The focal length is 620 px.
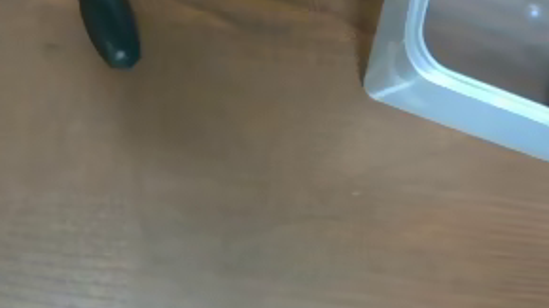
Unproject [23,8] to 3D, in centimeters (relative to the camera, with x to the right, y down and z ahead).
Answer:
(-12.9, -7.5, 31.3)

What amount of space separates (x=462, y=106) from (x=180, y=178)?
0.142m

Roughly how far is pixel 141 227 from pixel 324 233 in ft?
0.315

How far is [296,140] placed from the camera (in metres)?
0.329

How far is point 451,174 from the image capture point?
34.2cm

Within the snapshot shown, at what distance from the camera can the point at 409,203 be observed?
1.103ft

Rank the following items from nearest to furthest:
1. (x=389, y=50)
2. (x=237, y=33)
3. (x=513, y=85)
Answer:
1. (x=389, y=50)
2. (x=237, y=33)
3. (x=513, y=85)

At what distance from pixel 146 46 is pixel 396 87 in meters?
0.130

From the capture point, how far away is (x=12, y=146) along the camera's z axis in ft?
1.000

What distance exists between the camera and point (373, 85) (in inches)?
12.96

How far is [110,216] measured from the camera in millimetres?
309

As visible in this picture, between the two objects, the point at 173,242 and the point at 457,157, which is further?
the point at 457,157

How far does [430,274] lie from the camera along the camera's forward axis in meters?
0.334

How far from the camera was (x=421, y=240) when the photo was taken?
33.5 centimetres

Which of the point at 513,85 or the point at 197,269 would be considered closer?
the point at 197,269

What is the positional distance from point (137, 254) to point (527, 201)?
21.6 centimetres

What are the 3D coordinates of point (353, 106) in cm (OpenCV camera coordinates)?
(4.2, -2.5, 33.7)

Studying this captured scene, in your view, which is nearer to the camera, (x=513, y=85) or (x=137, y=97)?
(x=137, y=97)

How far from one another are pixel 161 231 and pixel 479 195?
6.87 inches

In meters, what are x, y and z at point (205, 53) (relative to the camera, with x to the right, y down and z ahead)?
(-0.037, -0.053, 0.326)

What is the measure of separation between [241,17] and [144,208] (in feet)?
0.372

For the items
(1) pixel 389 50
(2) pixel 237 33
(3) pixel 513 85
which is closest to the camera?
(1) pixel 389 50

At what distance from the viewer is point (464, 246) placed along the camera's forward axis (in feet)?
1.112
